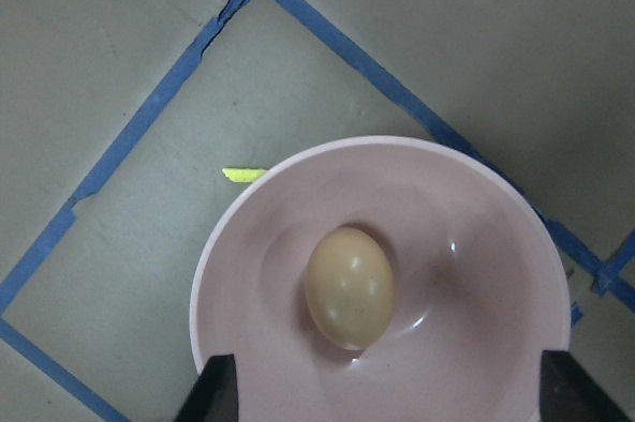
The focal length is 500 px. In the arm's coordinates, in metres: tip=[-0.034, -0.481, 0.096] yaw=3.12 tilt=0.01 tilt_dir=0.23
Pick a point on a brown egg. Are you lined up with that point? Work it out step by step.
Brown egg: at (349, 280)
Going straight down, the gripper lands at: (374, 297)
Error right in the picture ≈ -0.012 m
Error up in the picture ≈ 0.009 m
Picture right, in the arm's axes = (cos(yaw), sin(yaw)) = (cos(3.12), sin(3.12)) = (-1.000, 0.022)
Picture up, in the arm's axes = (-sin(yaw), cos(yaw)) = (-0.022, -1.000)
Move = error right · picture right + error up · picture up = -0.012 · (-1.000, 0.022) + 0.009 · (-0.022, -1.000) = (0.012, -0.009) m
Goal = tip + move = (-0.034, -0.481) + (0.012, -0.009) = (-0.022, -0.490) m
Distance to move = √(0.012² + (-0.009)²) = 0.015 m
Lined up (within 0.02 m)? 0.015 < 0.02, so yes
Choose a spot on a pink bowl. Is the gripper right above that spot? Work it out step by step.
Pink bowl: at (452, 373)
Going straight down, the gripper lands at: (374, 297)
Error right in the picture ≈ 0.037 m
Error up in the picture ≈ -0.038 m
Picture right, in the arm's axes = (cos(yaw), sin(yaw)) = (cos(3.12), sin(3.12)) = (-1.000, 0.022)
Picture up, in the arm's axes = (-sin(yaw), cos(yaw)) = (-0.022, -1.000)
Move = error right · picture right + error up · picture up = 0.037 · (-1.000, 0.022) + (-0.038) · (-0.022, -1.000) = (-0.036, 0.039) m
Goal = tip + move = (-0.034, -0.481) + (-0.036, 0.039) = (-0.070, -0.442) m
Distance to move = √((-0.036)² + 0.039²) = 0.053 m
Lined up (within 0.02 m)? 0.053 ≥ 0.02, so no
